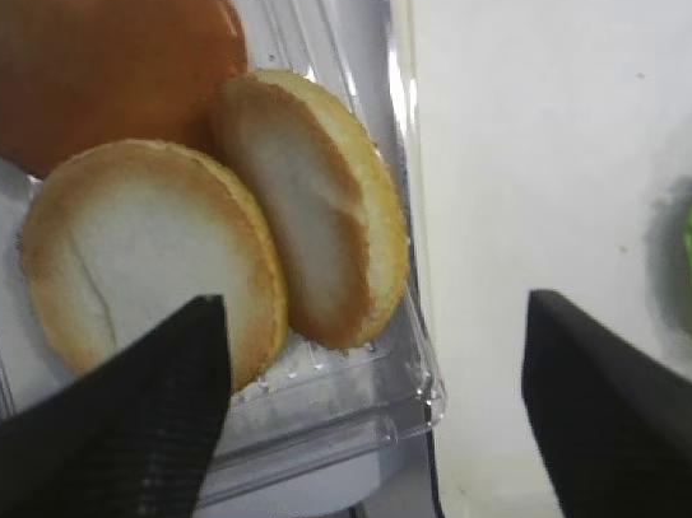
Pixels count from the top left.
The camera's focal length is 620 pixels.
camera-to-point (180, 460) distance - 9.9 cm
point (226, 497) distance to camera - 25.8 cm
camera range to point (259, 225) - 20.0 cm
